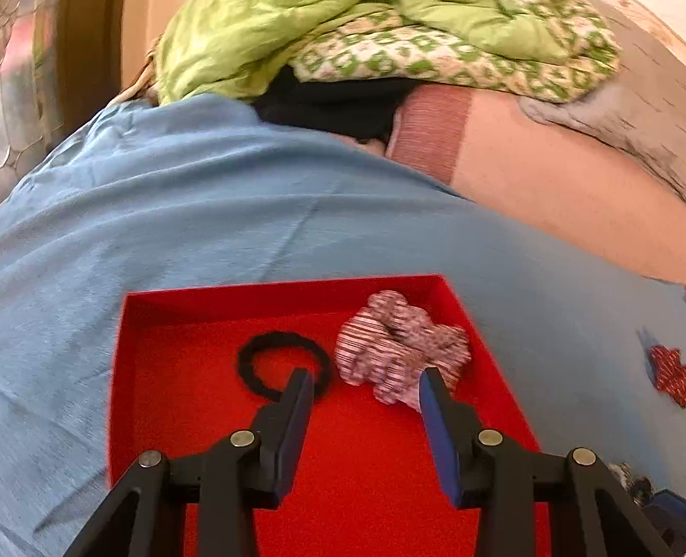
Is the patterned green-and-white blanket near x=422, y=58 more in the foreground than the striped pink scrunchie near x=401, y=347?
A. No B. Yes
A. No
depth check: the red tray near x=203, y=404 beyond point x=417, y=195?
A. Yes B. No
B. No
camera to point x=192, y=525 distance pls
A. 11.8 centimetres B. 23.2 centimetres
A. 11.8 centimetres
Which of point x=236, y=407 and point x=122, y=203 is at the greater distance from the camera?
A. point x=122, y=203 B. point x=236, y=407
A. point x=122, y=203
